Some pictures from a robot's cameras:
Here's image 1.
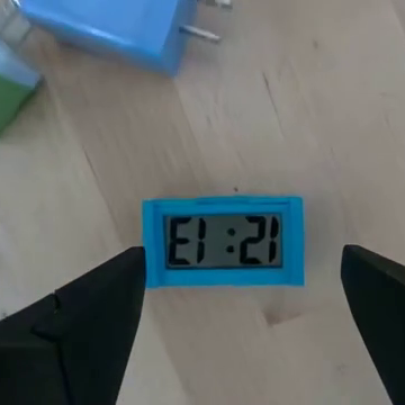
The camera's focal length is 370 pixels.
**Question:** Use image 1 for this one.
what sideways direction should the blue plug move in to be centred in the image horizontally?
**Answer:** Right

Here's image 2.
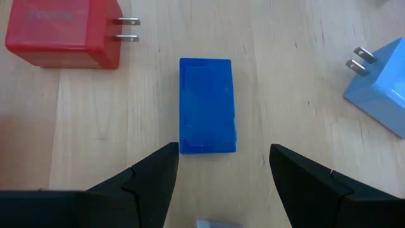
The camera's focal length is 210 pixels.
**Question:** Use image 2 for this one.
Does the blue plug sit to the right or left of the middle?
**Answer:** Right

